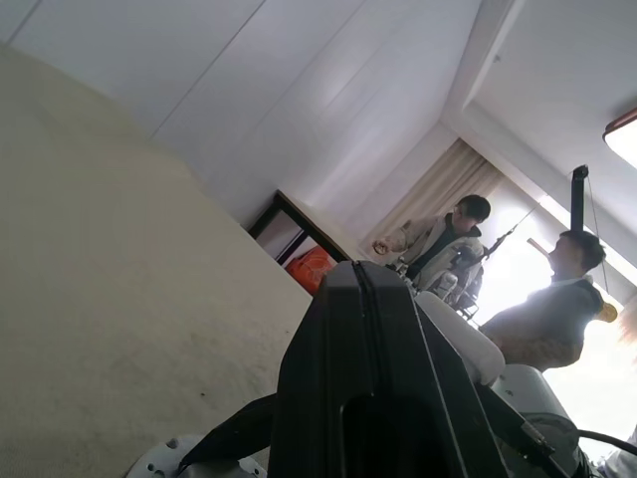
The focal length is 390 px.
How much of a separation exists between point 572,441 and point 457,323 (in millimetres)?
136

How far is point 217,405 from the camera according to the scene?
0.264 m

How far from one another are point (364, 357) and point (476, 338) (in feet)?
0.377

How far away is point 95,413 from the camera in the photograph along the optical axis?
18.7cm

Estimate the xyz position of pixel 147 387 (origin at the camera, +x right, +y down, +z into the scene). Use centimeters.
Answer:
(-10.1, 8.7, 22.8)

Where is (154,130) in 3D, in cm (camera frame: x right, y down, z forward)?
(-35.5, -23.8, 83.5)

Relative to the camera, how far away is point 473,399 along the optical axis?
0.206ft

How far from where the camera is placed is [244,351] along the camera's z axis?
1.177 ft

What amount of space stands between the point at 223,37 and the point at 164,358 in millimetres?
742

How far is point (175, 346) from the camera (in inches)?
11.12

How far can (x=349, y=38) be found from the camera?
112.7 centimetres

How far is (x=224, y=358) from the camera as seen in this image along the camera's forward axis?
1.051 ft

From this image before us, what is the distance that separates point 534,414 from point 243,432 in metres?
0.192

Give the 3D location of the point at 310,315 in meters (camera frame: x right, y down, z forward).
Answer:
(-0.002, 0.015, 0.077)

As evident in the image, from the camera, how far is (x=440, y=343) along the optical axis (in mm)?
70

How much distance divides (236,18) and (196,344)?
72.5 centimetres

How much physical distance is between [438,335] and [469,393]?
12 millimetres

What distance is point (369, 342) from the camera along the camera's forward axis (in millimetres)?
66
